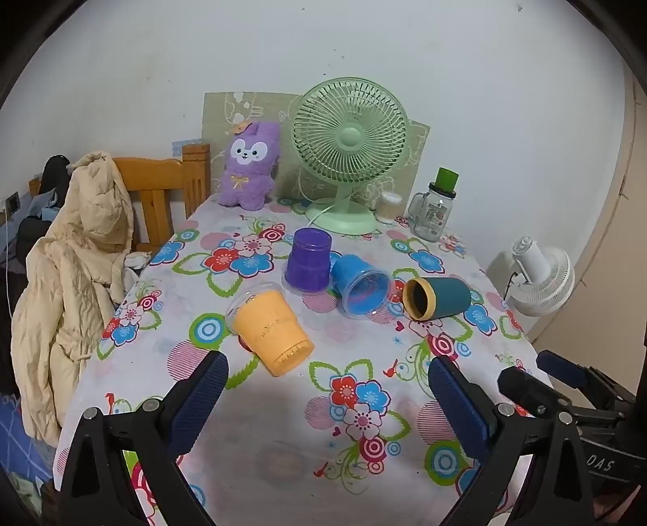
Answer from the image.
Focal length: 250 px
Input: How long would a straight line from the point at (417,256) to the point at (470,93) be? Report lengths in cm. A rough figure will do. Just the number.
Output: 51
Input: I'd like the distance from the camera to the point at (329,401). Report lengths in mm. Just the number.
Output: 242
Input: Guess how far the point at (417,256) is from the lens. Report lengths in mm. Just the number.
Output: 520
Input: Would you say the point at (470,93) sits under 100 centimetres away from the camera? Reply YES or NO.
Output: YES.
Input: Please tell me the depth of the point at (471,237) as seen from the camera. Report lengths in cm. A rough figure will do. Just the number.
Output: 75
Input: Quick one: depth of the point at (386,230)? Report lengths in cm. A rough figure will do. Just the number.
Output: 59
